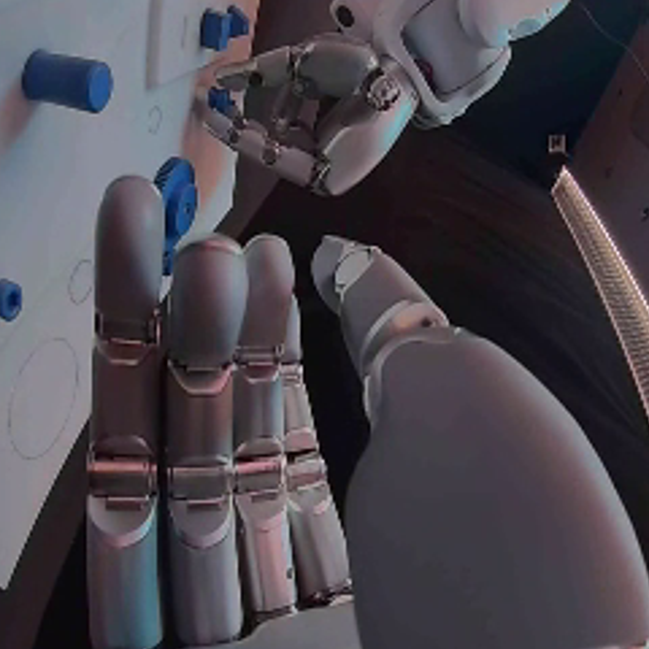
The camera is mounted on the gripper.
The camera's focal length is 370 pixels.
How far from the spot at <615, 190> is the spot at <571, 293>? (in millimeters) 884 mm
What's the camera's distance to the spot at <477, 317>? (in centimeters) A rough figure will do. 143 cm
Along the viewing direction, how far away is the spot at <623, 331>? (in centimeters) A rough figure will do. 179 cm
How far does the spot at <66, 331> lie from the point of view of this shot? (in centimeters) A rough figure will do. 20 cm
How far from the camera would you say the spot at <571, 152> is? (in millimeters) 2614 mm
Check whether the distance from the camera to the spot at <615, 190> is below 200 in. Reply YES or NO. YES
